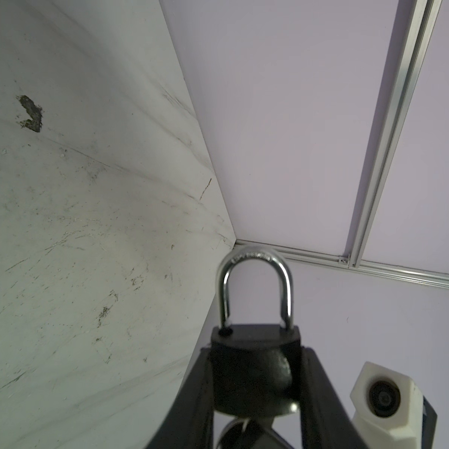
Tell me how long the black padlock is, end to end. Around 56 millimetres long.
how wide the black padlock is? Approximately 31 millimetres.
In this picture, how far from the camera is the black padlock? 85 millimetres or so.
